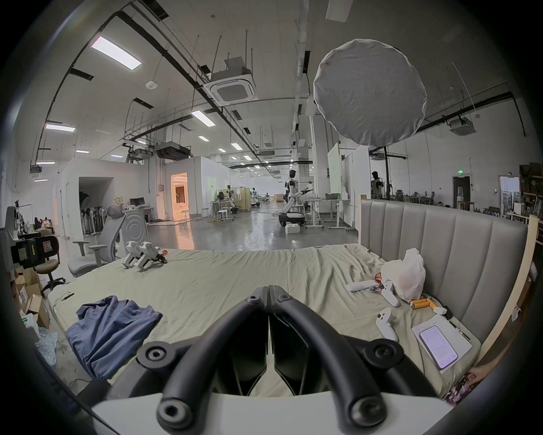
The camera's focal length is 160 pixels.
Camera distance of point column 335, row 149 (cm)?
~375.6 cm
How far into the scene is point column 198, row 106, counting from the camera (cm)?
~416.3 cm
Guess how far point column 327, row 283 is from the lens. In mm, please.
~659 mm
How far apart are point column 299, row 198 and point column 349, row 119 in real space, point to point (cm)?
~336.7 cm
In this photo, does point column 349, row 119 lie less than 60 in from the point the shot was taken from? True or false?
true
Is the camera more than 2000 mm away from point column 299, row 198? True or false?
true
